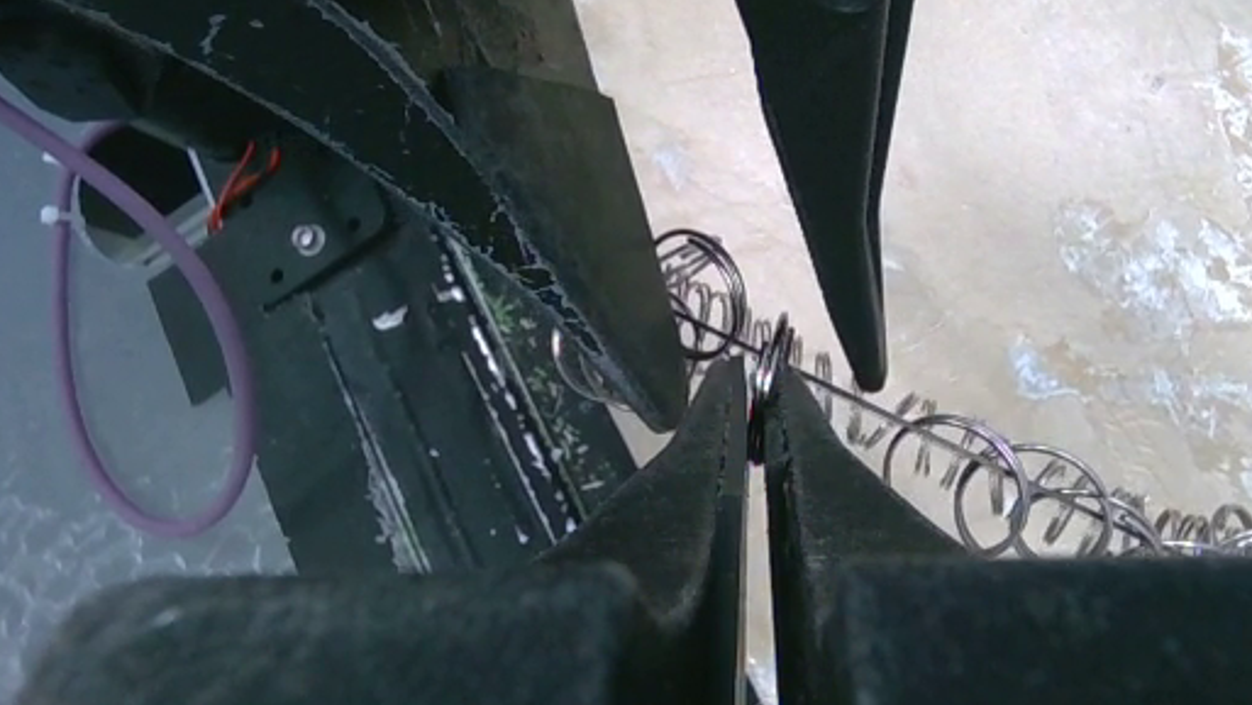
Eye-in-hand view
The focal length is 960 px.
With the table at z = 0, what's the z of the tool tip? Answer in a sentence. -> The tool tip's height over the table is 19.9 cm.
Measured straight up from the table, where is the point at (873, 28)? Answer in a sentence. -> The point at (873, 28) is 25.1 cm above the table.
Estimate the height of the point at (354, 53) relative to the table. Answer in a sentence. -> Relative to the table, the height of the point at (354, 53) is 26.7 cm.
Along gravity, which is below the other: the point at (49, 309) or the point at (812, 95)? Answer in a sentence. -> The one that's lower is the point at (49, 309).
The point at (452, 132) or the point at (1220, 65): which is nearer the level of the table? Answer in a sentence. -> The one that's lower is the point at (1220, 65).
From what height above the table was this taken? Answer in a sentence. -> The lens's height over the table is 34.5 cm.
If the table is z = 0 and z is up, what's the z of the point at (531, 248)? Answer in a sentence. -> The point at (531, 248) is 23.3 cm above the table.
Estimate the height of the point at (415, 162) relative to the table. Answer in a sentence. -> The point at (415, 162) is 25.0 cm above the table.
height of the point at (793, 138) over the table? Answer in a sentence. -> Relative to the table, the height of the point at (793, 138) is 24.1 cm.
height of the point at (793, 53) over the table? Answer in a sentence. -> Measured up from the table, the point at (793, 53) is at 25.2 cm.
